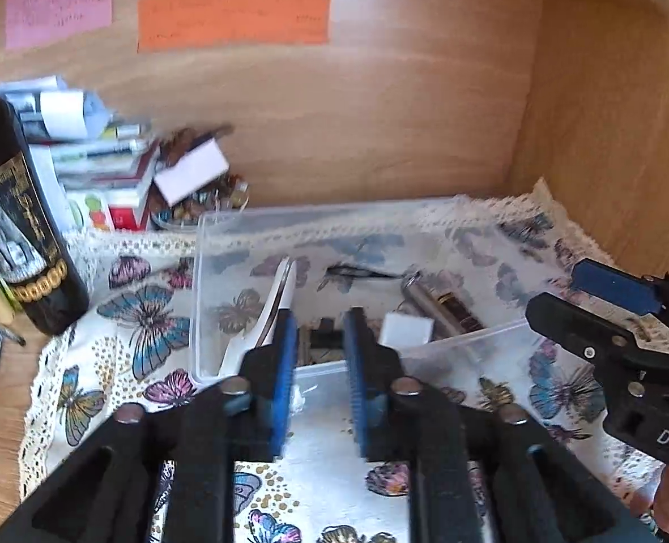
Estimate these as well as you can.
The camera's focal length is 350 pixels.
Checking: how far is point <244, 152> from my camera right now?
Roughly 38.1cm.
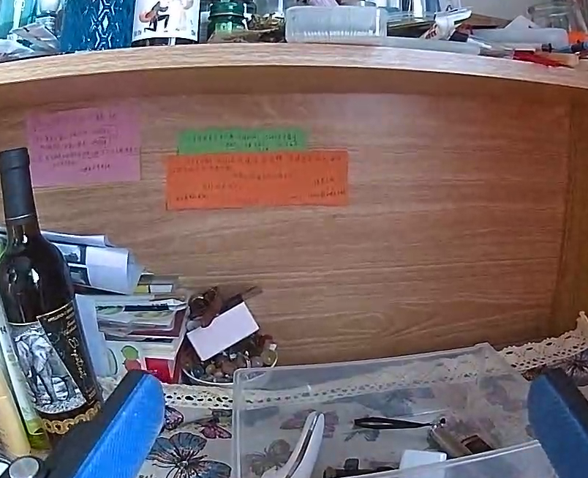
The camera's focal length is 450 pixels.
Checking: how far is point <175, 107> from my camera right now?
Roughly 47.0cm.
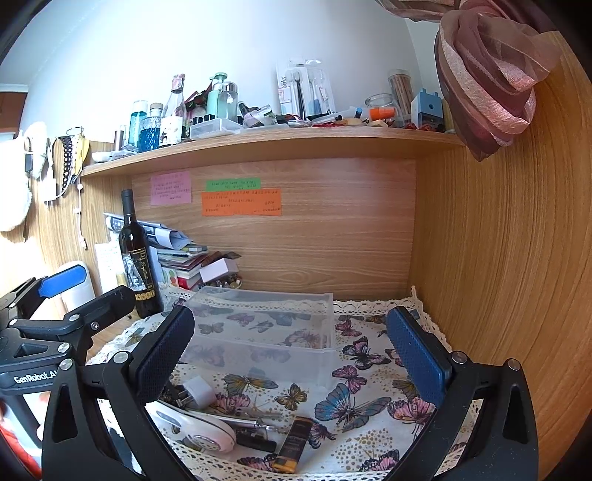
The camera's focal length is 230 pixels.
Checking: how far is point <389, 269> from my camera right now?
Roughly 51.6cm.
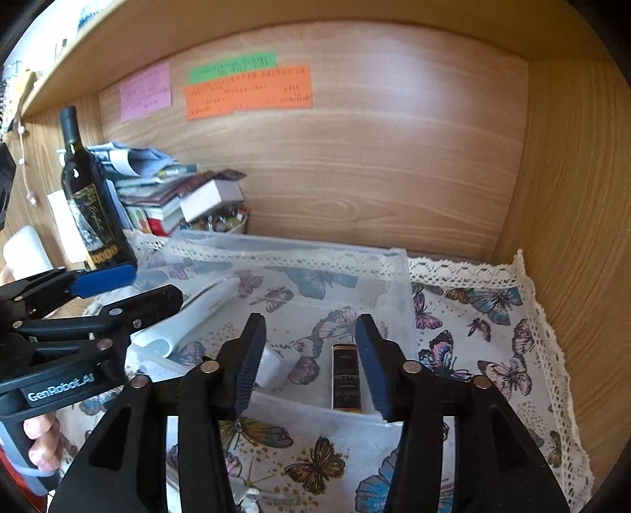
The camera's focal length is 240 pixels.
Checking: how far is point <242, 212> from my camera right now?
Roughly 34.3cm.
